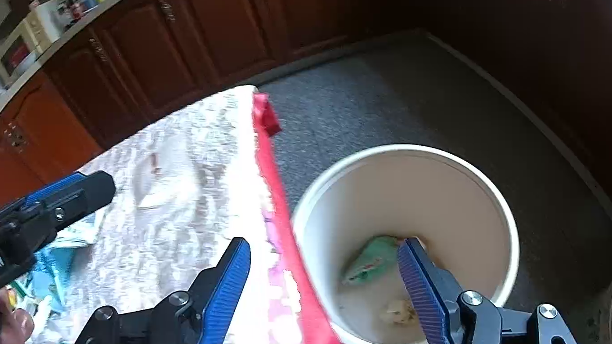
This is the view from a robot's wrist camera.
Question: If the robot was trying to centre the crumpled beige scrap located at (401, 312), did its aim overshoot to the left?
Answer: yes

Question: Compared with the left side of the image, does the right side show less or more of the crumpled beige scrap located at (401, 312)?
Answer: more

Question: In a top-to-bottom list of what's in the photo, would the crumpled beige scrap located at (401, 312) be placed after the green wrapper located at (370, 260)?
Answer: yes

